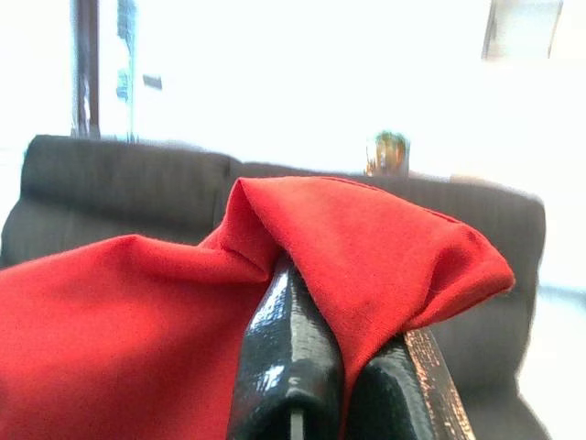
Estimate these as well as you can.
Q: Calculate the distance from the cloth seen at (365, 238) to the spot at pixel (14, 229).
1. 68.0 cm
2. 37.4 cm
3. 123.7 cm
4. 20.6 cm
A: 3. 123.7 cm
Q: Range to the spot at pixel (291, 181)?
1. 9.2 cm
2. 4.4 cm
A: 1. 9.2 cm
Q: Distance of the cloth seen at (365, 238) from the lens?
1. 11.6 cm
2. 7.2 cm
A: 2. 7.2 cm
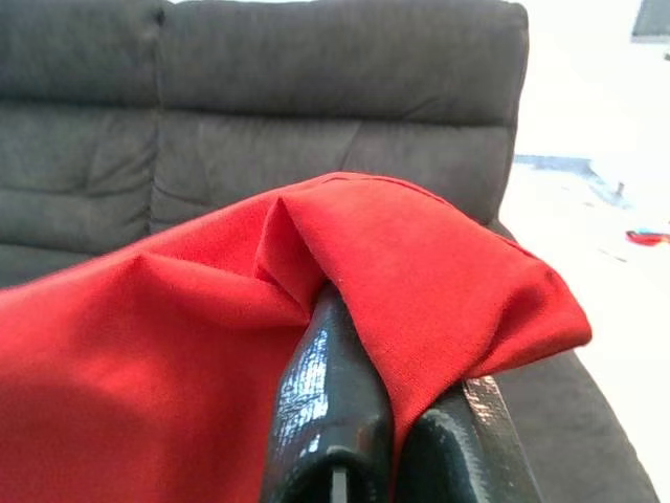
Q: Calculate the distance from the red cloth seen at (158, 346) to the spot at pixel (274, 258).
1. 0.3 cm
2. 0.7 cm
3. 3.4 cm
4. 1.6 cm
A: 3. 3.4 cm
Q: Range to the red cloth seen at (158, 346)?
1. 37.0 cm
2. 9.0 cm
3. 74.9 cm
4. 18.2 cm
A: 2. 9.0 cm
Q: Distance of the spot at pixel (151, 364) from the lens?
1. 8.8 cm
2. 16.3 cm
A: 1. 8.8 cm
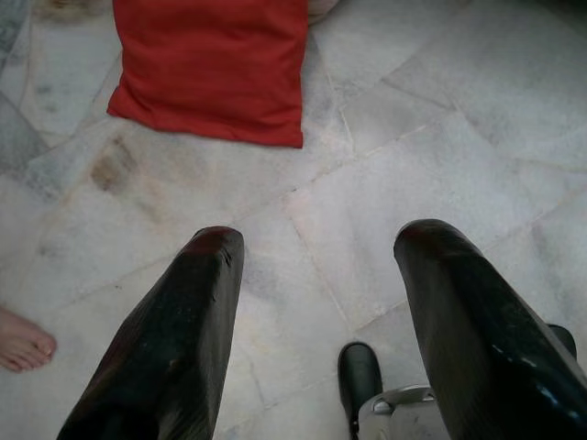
Q: Calculate the distance from the spot at pixel (408, 185) to the pillow seen at (213, 66).
1. 39.6 cm
2. 9.8 cm
3. 19.6 cm
4. 4.8 cm
A: 1. 39.6 cm
Q: Range to the spot at pixel (161, 248)?
1. 42.3 cm
2. 69.0 cm
A: 2. 69.0 cm
Q: Distance of the pillow seen at (213, 66) from the lens?
1. 184.6 cm
2. 61.7 cm
3. 106.7 cm
A: 2. 61.7 cm
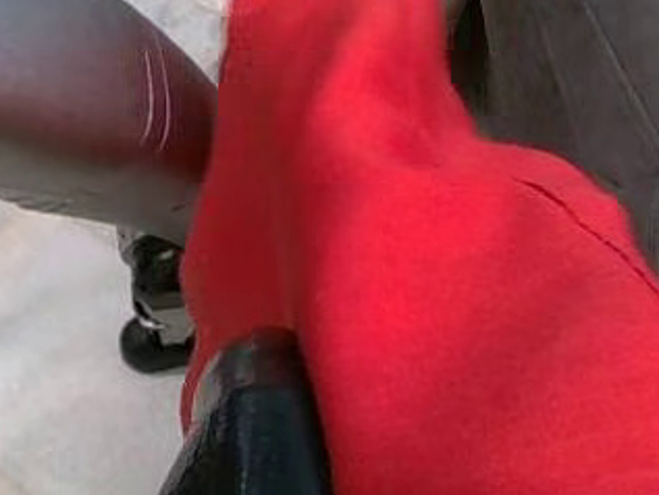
Q: Calculate the distance from the spot at pixel (329, 441) to the red fabric seen at (460, 265). Use centimeters.
A: 2.2 cm
Q: Range to the spot at pixel (329, 441)?
1. 2.6 cm
2. 4.1 cm
3. 9.9 cm
4. 6.4 cm
A: 4. 6.4 cm
Q: Distance of the red fabric seen at (460, 265) from the lens?
1. 7.7 cm
2. 2.2 cm
3. 4.2 cm
4. 1.2 cm
A: 1. 7.7 cm
